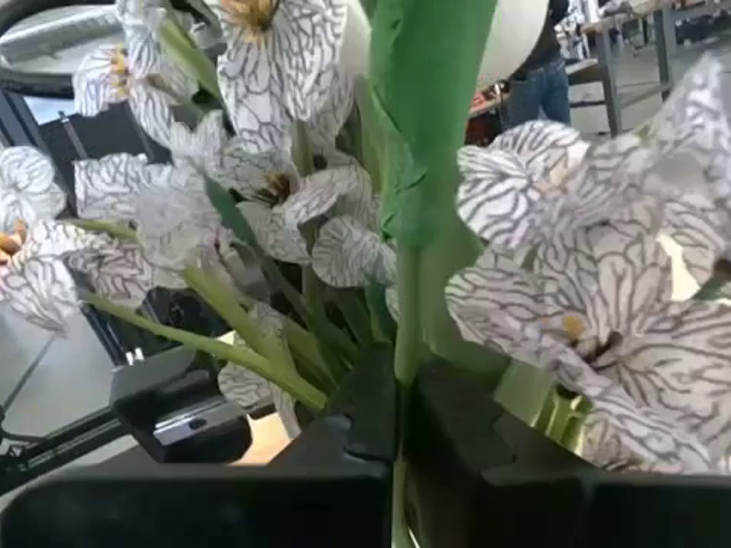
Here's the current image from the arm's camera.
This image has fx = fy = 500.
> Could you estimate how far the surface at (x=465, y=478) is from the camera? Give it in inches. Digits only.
2.5
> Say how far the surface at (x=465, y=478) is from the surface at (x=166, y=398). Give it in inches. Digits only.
5.5
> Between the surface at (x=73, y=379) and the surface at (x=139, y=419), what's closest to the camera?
surface at (x=139, y=419)
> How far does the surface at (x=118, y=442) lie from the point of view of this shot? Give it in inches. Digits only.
25.6
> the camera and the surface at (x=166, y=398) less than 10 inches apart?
Yes
